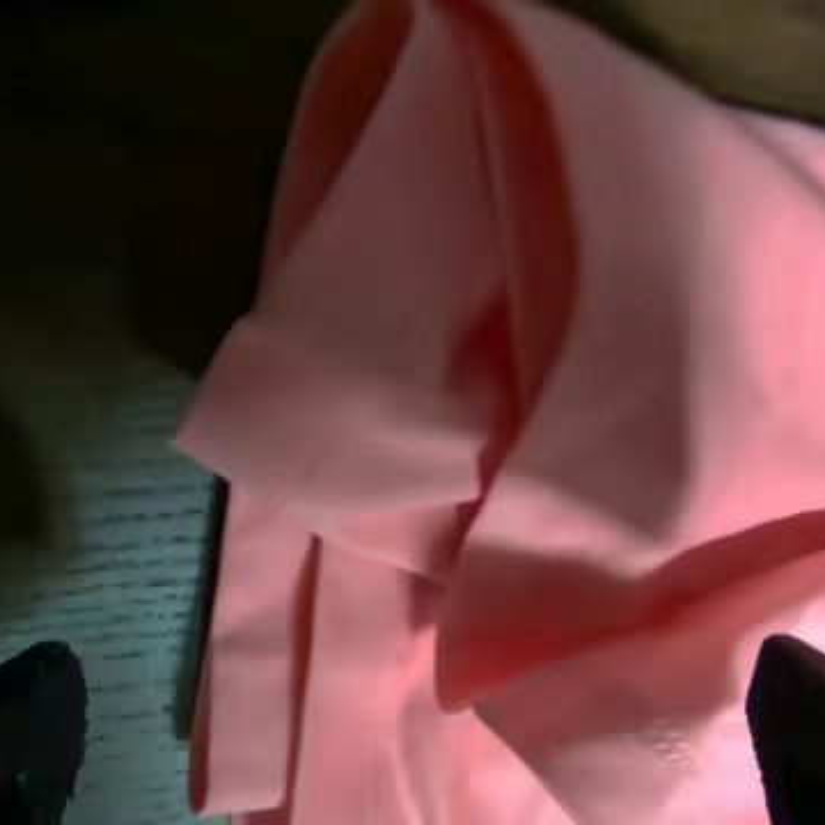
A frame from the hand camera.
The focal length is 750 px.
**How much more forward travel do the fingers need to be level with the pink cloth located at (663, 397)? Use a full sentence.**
To be level with the pink cloth located at (663, 397), the gripper must still advance 19mm.

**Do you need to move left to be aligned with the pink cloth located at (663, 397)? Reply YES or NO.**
NO

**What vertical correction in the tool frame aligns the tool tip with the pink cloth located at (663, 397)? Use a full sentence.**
On the wrist cam picture, the pink cloth located at (663, 397) is away from where the fingers aim, vertically, by 31mm up.

